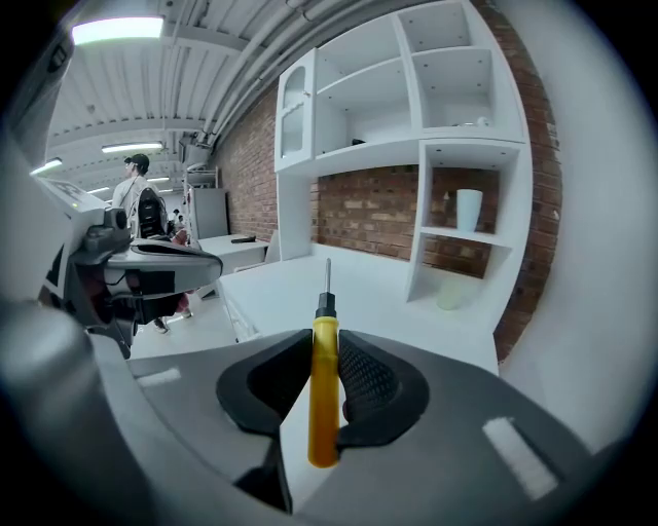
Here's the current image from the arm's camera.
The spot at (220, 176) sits 2.55 m from the camera.
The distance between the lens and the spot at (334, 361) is 0.10 m.
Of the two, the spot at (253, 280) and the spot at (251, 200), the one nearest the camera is the spot at (253, 280).
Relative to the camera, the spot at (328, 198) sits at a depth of 0.98 m.
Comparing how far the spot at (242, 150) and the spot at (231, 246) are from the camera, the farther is the spot at (242, 150).
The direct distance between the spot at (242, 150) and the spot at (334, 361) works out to 2.59 m.
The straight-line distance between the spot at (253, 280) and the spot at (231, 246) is 1.03 m.
